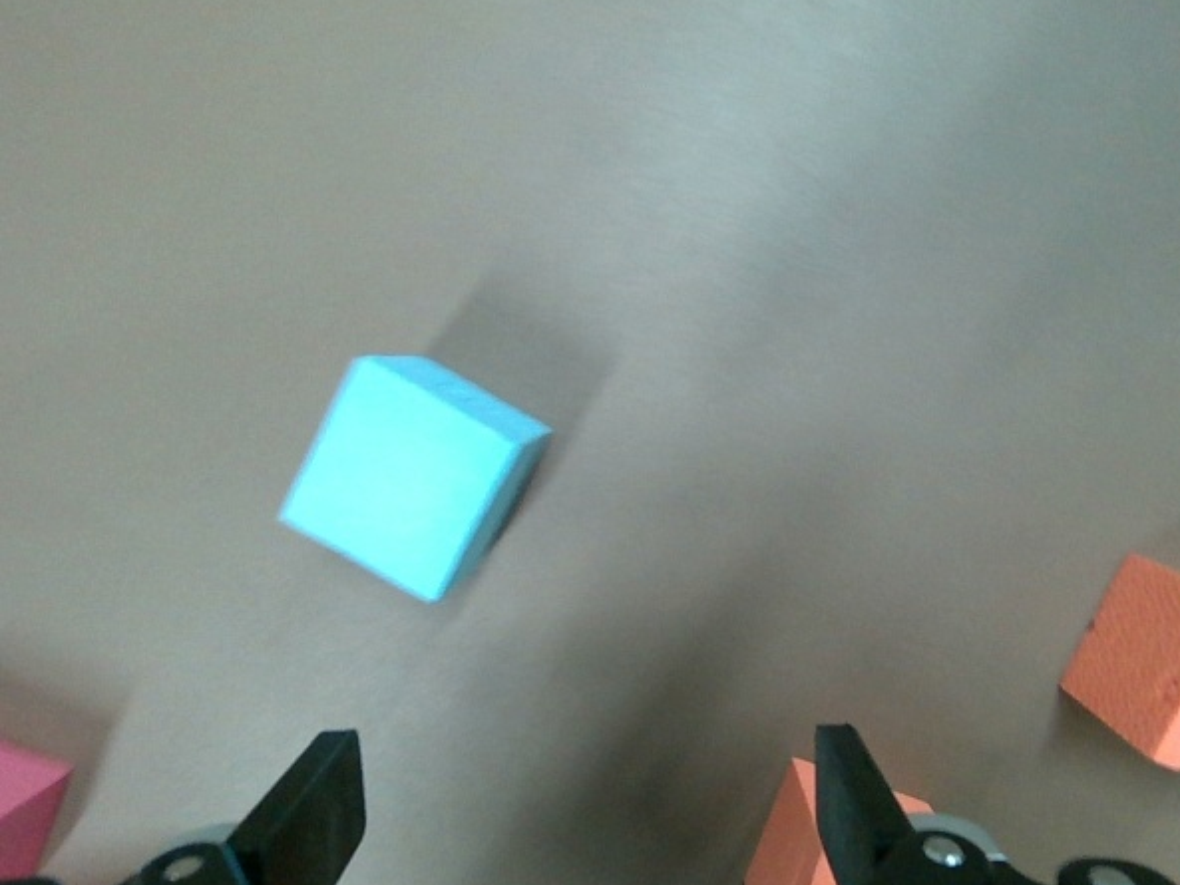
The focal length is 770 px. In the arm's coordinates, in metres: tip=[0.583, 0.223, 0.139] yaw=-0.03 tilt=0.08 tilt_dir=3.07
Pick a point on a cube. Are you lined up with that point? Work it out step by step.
Cube: at (32, 780)
Spot straight below the gripper: (638, 567)
Error right in the image ~ -0.252 m
Error up in the image ~ -0.089 m
Image right, in the arm's axes = (cos(yaw), sin(yaw)) = (cos(-0.03), sin(-0.03)) = (1.000, -0.030)
Image up, in the arm's axes = (-sin(yaw), cos(yaw)) = (0.030, 1.000)
Move = error right * image right + error up * image up = -0.252 * (1.000, -0.030) + (-0.089) * (0.030, 1.000) = (-0.255, -0.081) m
Goal = tip + move = (0.583, 0.223) + (-0.255, -0.081) = (0.328, 0.142) m
Length of the move = sqrt((-0.255)**2 + (-0.081)**2) = 0.268 m
Lined up (within 0.02 m)? 0.268 >= 0.02, so no
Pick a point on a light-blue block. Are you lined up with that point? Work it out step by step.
Light-blue block: at (418, 468)
Spot straight below the gripper: (638, 567)
Error right in the image ~ -0.067 m
Error up in the image ~ 0.046 m
Image right, in the arm's axes = (cos(yaw), sin(yaw)) = (cos(-0.03), sin(-0.03)) = (1.000, -0.030)
Image up, in the arm's axes = (-sin(yaw), cos(yaw)) = (0.030, 1.000)
Move = error right * image right + error up * image up = -0.067 * (1.000, -0.030) + 0.046 * (0.030, 1.000) = (-0.066, 0.048) m
Goal = tip + move = (0.583, 0.223) + (-0.066, 0.048) = (0.517, 0.271) m
Length of the move = sqrt((-0.066)**2 + 0.048**2) = 0.082 m
Lined up (within 0.02 m)? 0.082 >= 0.02, so no
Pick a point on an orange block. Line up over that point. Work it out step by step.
Orange block: at (1175, 661)
Spot straight below the gripper: (638, 567)
Error right in the image ~ 0.183 m
Error up in the image ~ -0.023 m
Image right, in the arm's axes = (cos(yaw), sin(yaw)) = (cos(-0.03), sin(-0.03)) = (1.000, -0.030)
Image up, in the arm's axes = (-sin(yaw), cos(yaw)) = (0.030, 1.000)
Move = error right * image right + error up * image up = 0.183 * (1.000, -0.030) + (-0.023) * (0.030, 1.000) = (0.182, -0.028) m
Goal = tip + move = (0.583, 0.223) + (0.182, -0.028) = (0.765, 0.195) m
Length of the move = sqrt(0.182**2 + (-0.028)**2) = 0.184 m
Already lined up (within 0.02 m)? 0.184 >= 0.02, so no
